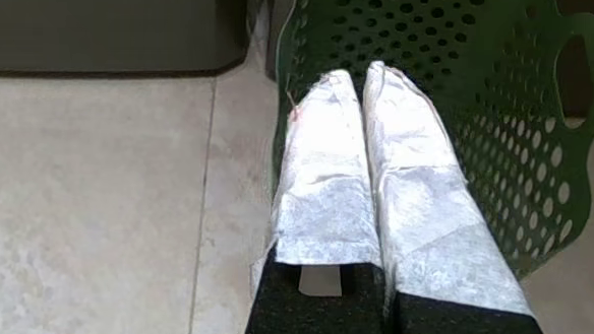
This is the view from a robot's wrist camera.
1. what depth is the basket near (x=466, y=53) at
No need to be exact.
33 inches
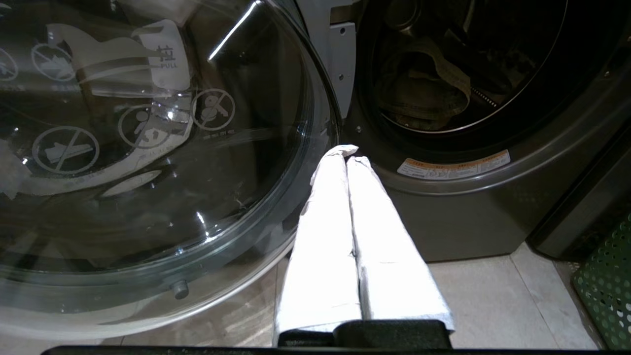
2. what depth is the floor near (x=488, y=296) at
No need to be exact.
33 inches
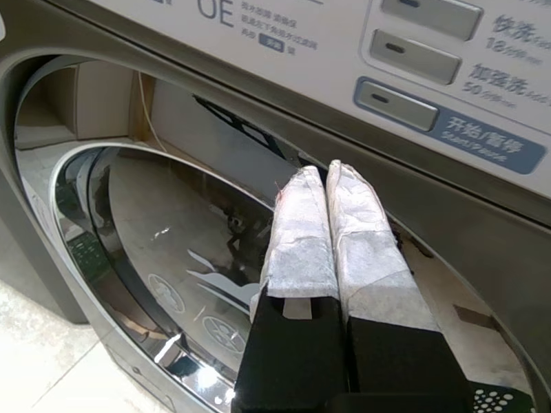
3. what depth is the blue start button near (x=451, y=126) at
No need to be exact.
6 inches
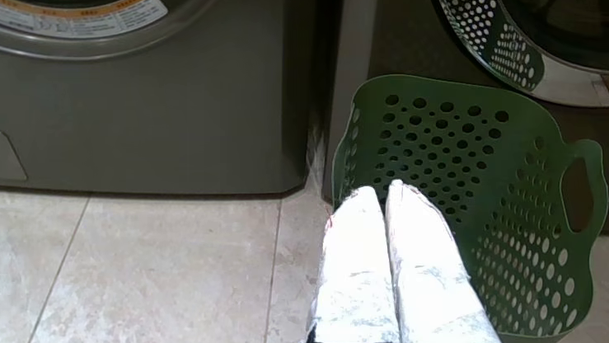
4. what depth is the basket near (x=510, y=196) at
No need to be exact.
31 inches
